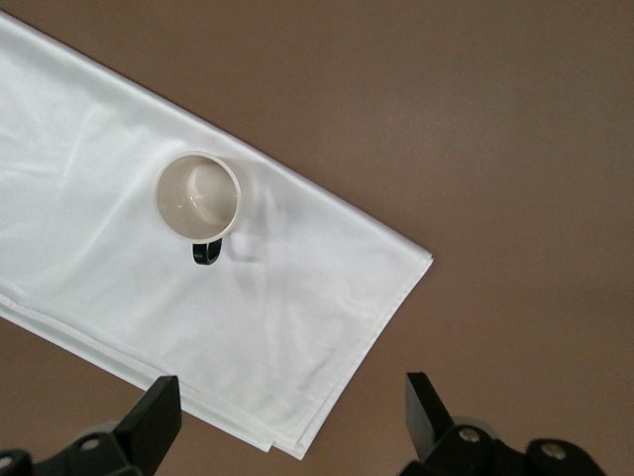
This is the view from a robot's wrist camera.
fingertip plane to the cup at pixel 196,188 - 33.1cm
TCP centering move for the cup at pixel 196,188 - Left by 14.0cm; up by 8.6cm
jaw tip to the cloth at pixel 264,331 distance - 35.7cm
